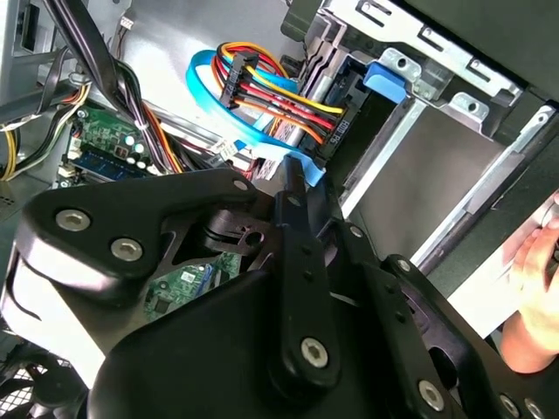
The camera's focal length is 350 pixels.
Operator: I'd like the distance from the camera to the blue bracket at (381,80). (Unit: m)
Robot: 0.132 metres
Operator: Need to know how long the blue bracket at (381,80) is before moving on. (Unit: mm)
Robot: 17 millimetres
